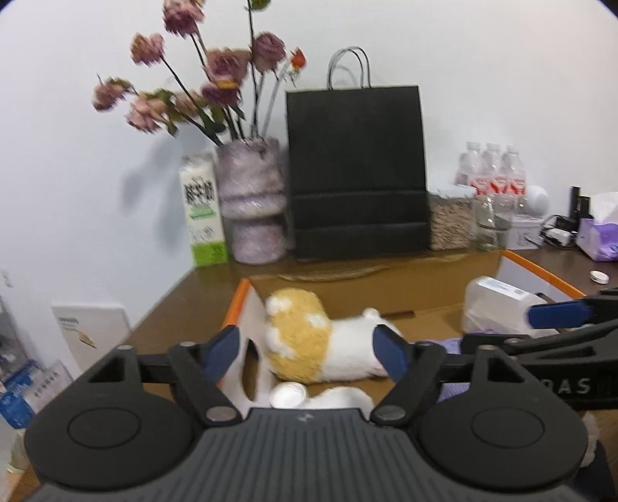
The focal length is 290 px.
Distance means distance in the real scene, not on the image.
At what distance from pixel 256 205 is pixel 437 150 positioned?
42.4 centimetres

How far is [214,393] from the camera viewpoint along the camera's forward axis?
6.8 centimetres

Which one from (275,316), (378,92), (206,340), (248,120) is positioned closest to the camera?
(275,316)

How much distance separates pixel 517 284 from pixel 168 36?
0.88 m

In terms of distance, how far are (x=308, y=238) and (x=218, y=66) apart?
13.69 inches

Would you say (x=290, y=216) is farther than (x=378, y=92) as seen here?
Yes

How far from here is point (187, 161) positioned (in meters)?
0.54

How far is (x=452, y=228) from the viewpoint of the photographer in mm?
531

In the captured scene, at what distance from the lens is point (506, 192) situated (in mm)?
550

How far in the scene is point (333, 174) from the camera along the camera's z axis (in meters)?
0.51

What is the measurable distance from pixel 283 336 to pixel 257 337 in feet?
0.14

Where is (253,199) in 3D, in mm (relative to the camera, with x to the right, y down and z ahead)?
(-99, -109, 520)

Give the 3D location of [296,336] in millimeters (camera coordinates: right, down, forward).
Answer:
(-9, 63, 228)

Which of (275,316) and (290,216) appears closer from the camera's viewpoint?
(275,316)

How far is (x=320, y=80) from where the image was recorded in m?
0.54

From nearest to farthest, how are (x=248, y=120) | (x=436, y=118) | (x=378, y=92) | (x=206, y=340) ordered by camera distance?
(x=206, y=340) < (x=378, y=92) < (x=248, y=120) < (x=436, y=118)

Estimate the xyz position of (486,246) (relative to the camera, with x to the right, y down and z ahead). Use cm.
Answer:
(37.3, -2.4, 51.5)

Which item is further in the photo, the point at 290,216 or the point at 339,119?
the point at 290,216

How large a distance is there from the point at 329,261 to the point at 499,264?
0.31 m

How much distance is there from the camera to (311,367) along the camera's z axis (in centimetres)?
22.4

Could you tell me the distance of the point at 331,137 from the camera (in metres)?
0.49

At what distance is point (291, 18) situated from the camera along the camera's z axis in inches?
19.32

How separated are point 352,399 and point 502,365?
0.14 metres
